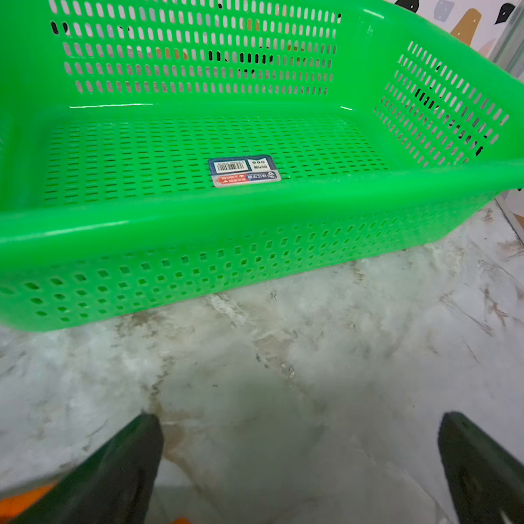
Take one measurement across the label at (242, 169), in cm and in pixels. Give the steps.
Physical size ~ 5.4 cm
Endpoints: (210, 174), (275, 166)
Size in the image = sqrt((275 - 210)**2 + (174 - 166)**2) = 65 px
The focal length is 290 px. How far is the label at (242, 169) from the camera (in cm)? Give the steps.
Depth = focal length * physical size / size in the image = 290 * 5.4 / 65 = 24.1 cm
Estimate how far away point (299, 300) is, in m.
0.188
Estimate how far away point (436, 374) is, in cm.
17.6
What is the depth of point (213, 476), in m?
0.128
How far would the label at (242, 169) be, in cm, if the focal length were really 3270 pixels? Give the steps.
Depth = focal length * physical size / size in the image = 3270 * 5.4 / 65 = 271.7 cm
